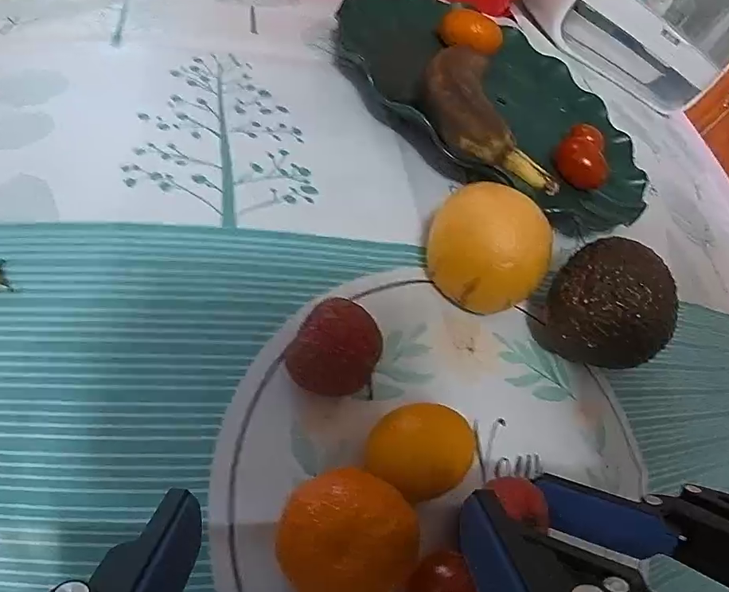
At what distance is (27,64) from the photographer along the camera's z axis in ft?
0.649

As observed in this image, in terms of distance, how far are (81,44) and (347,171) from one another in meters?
0.172

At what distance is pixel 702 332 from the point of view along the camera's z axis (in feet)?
0.989

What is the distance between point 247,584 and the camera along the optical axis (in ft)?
0.405

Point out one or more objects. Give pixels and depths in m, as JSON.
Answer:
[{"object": "white plate", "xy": [249, 392], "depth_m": 0.156}]

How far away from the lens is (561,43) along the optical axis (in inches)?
18.69

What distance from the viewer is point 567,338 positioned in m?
0.196

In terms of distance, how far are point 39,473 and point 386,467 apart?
0.351 feet

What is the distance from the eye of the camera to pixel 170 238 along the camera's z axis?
0.175 metres

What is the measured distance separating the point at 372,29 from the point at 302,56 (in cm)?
5.7

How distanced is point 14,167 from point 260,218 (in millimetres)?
112

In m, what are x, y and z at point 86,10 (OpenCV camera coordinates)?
(-0.168, -0.192, 0.238)

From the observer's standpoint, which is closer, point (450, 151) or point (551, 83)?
point (450, 151)

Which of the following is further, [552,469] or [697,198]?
[697,198]

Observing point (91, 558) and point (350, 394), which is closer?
point (91, 558)

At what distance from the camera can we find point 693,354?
281 millimetres

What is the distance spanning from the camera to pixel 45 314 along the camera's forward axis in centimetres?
14.1

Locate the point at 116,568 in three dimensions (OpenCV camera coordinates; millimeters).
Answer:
(-45, 49, 71)
